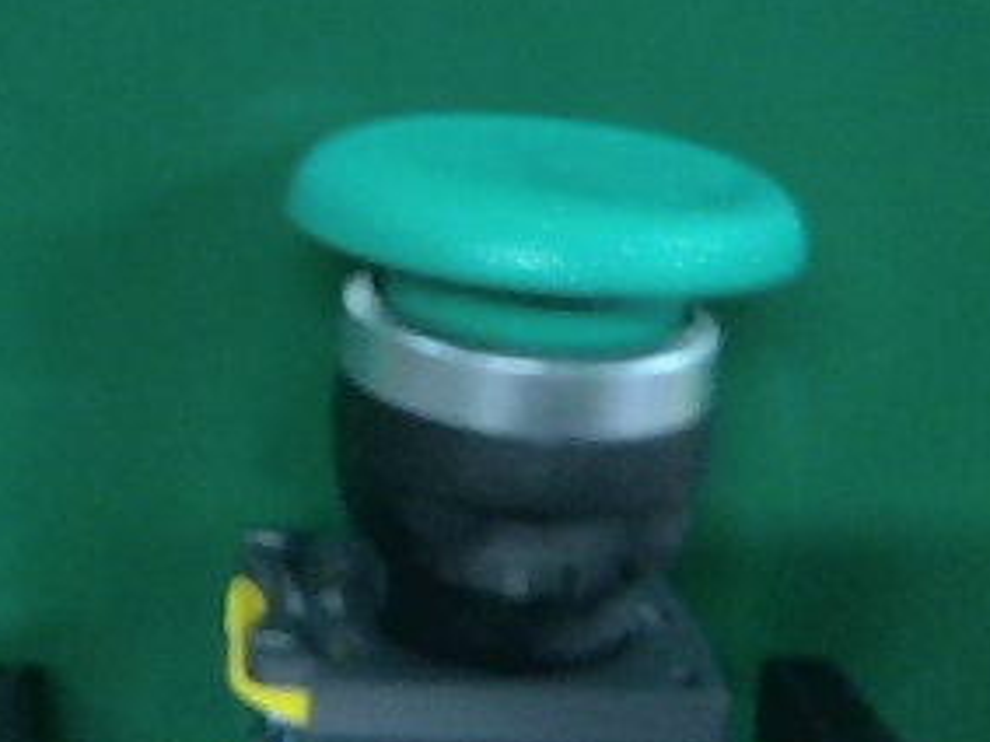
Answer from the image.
[INFO] est. length of the green button at pixel x=529, y=236: 3.9 centimeters.
[INFO] distance from camera to the green button at pixel x=529, y=236: 11.8 centimeters.
